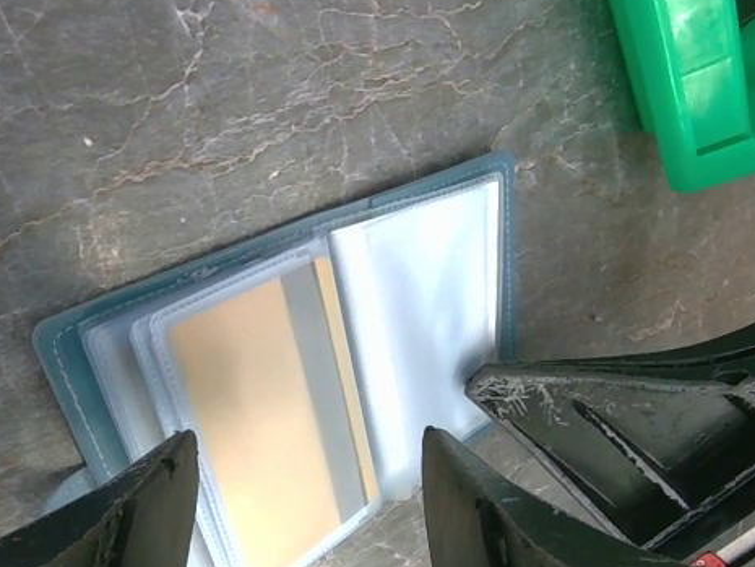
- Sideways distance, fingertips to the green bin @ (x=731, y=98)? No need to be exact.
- Right by 14cm
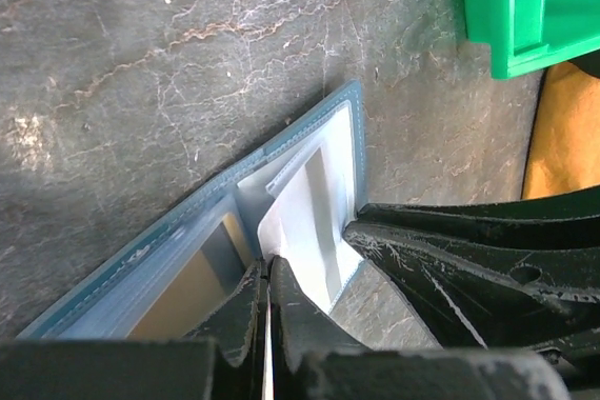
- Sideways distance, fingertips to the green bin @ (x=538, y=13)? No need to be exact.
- Right by 14cm
